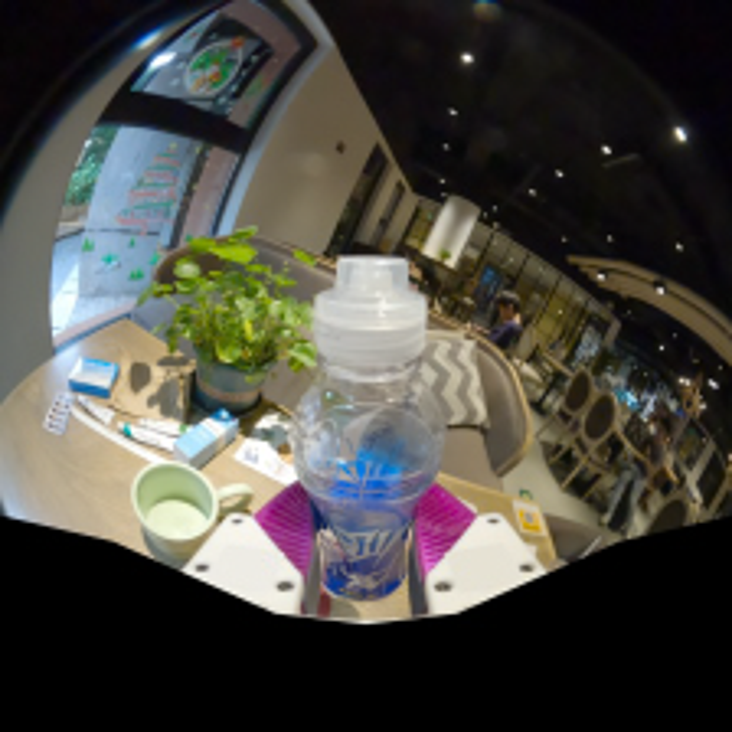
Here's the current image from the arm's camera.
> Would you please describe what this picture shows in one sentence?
A gripper holds a clear plastic bottle with a blue label in front of a wooden table with a potted plant, a pale green mug and small boxes, in a dimly lit café-like room.
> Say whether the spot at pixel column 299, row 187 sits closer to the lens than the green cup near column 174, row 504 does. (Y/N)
N
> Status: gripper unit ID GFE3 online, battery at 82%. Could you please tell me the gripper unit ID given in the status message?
The gripper unit ID is GFE3.
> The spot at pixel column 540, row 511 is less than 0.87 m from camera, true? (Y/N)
Y
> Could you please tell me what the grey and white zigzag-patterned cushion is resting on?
A cushioned seat
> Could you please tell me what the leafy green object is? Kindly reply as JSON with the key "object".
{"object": "potted plant"}
